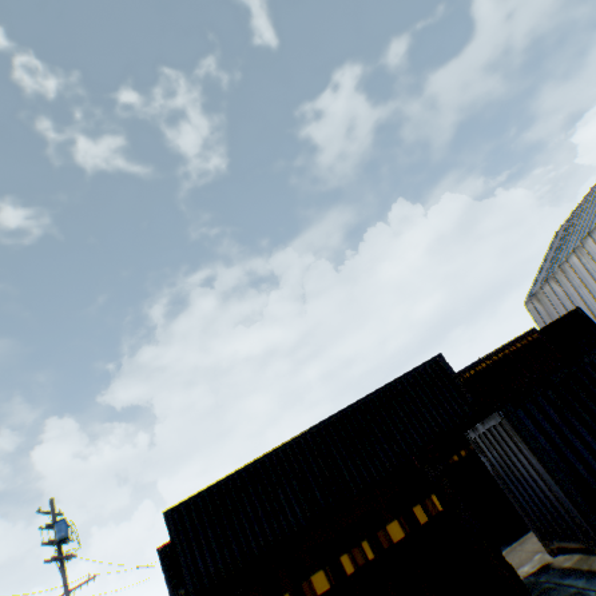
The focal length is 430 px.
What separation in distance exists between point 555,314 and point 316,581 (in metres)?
51.0

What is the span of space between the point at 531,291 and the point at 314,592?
54.4 metres

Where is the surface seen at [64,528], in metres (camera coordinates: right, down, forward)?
(-10.21, 9.90, 20.21)

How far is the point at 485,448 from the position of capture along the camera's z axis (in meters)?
11.2

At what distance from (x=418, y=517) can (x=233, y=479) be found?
13.1 m

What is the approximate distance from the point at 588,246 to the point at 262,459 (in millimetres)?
38107

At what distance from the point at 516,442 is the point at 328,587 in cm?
689

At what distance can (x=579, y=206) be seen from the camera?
163 feet

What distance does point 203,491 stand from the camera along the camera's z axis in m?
16.5

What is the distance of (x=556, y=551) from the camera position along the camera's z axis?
10495 mm

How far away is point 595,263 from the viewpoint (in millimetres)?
39413

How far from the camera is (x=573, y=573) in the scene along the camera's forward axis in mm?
9088

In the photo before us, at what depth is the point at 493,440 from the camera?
10.6 meters

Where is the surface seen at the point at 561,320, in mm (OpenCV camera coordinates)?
(18489, 1313, 30283)

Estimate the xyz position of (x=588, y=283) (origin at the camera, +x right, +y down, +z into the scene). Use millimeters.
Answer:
(27945, -1631, 41123)

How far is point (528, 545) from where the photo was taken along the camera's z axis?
12523 millimetres

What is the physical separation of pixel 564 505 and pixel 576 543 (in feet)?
2.94

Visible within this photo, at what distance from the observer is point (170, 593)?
69.5ft
